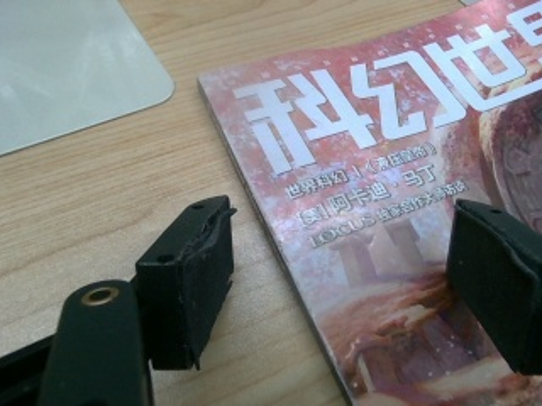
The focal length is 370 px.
Prompt: Please tell me whether pixel 55,313 or pixel 346,149 is farther from the camera.
Response: pixel 346,149

Prompt: I'd like to know the distance between pixel 55,313 and pixel 525,149. A rough figure will do.
Response: around 161 millimetres

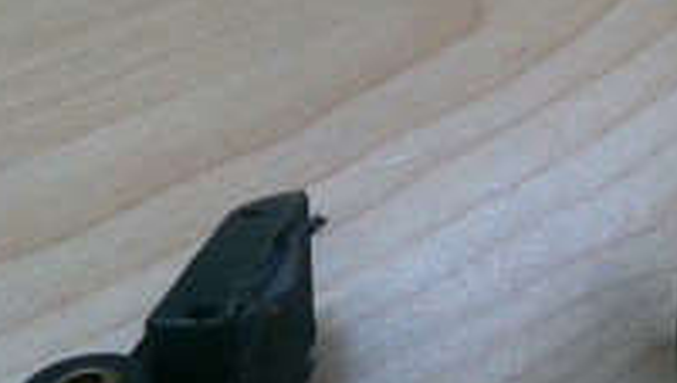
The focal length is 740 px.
Prompt: Please tell me whether pixel 326,32 or pixel 279,374 is farther from the camera.
Response: pixel 326,32

Prompt: I'd like to know the distance between pixel 326,32 and pixel 279,374. A rough figure will do.
Response: around 83 millimetres

